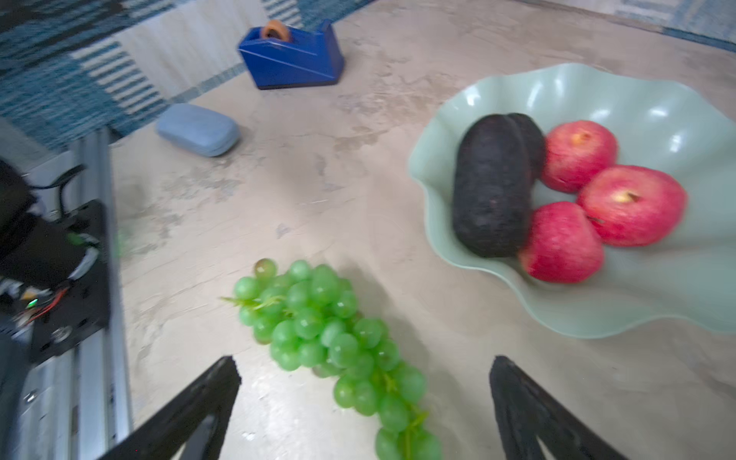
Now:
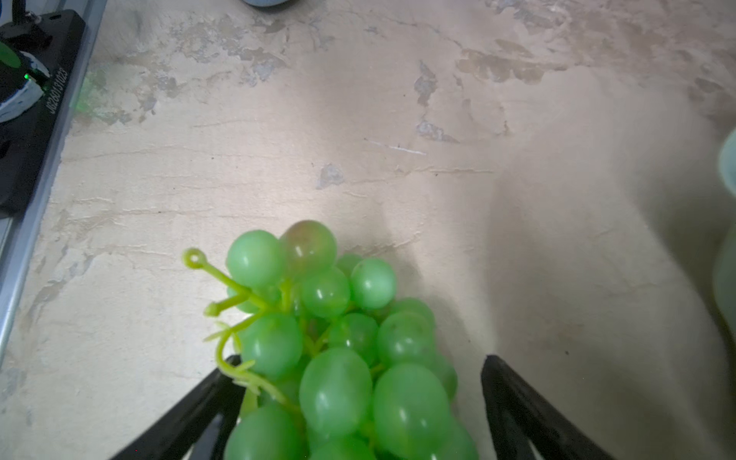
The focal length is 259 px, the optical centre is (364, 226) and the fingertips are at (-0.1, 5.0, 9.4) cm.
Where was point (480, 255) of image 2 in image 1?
[366, 236]
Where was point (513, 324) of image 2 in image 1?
[386, 258]
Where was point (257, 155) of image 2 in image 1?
[239, 235]
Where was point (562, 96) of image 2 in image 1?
[389, 145]
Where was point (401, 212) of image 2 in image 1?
[323, 232]
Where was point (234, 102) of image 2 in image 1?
[217, 213]
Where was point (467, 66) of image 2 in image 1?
[339, 147]
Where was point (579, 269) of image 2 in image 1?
[410, 223]
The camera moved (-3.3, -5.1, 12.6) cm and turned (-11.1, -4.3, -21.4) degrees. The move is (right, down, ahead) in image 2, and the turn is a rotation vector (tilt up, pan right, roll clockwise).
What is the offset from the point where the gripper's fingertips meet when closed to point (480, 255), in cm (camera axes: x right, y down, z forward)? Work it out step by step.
Same point in image 1: (366, 236)
Lens distortion: small
With the camera's turn undone = (366, 236) rotated by (11.1, 4.3, 21.4) degrees = (391, 190)
Disparity in x = 391 − 480 = -89 px
Pixels from centre = 391 − 364 = 27 px
Depth = (focal length × move right − pixels from centre × move ahead) ÷ disparity = (259 × (-3.3) − 27 × 12.6) ÷ (-89) = (-854.7 − 340.2) ÷ (-89) = -1194.9 ÷ (-89) = 13.4 cm
Right of the camera = (x − centre x) × depth ÷ focal length = (480 − 364) × 13.4 ÷ 259 = 6.0 cm
Down from the camera = (y − centre y) × depth ÷ focal length = (255 − 226) × 13.4 ÷ 259 = 1.5 cm
From the fingertips = (right, down, depth) − fingertips = (6.0, 1.5, 13.4) − (-0.1, 5.0, 9.4) = (6.1, -3.5, 4.0) cm
Between the fingers? no
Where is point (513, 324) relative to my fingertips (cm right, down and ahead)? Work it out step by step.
Same point in image 1: (386, 258)
Lens distortion: small
With the camera's turn undone = (386, 258) rotated by (11.1, 4.3, 21.4) degrees = (401, 218)
Disparity in x = 401 − 513 = -112 px
Pixels from centre = 401 − 364 = 37 px
Depth = (focal length × move right − pixels from centre × move ahead) ÷ disparity = (259 × (-3.3) − 37 × 12.6) ÷ (-112) = (-854.7 − 466.2) ÷ (-112) = -1320.9 ÷ (-112) = 11.8 cm
Right of the camera ≈ 6.8 cm
Down from the camera ≈ 4.2 cm
From the fingertips = (right, down, depth) − fingertips = (6.8, 4.2, 11.8) − (-0.1, 5.0, 9.4) = (6.9, -0.8, 2.4) cm
Between the fingers? no
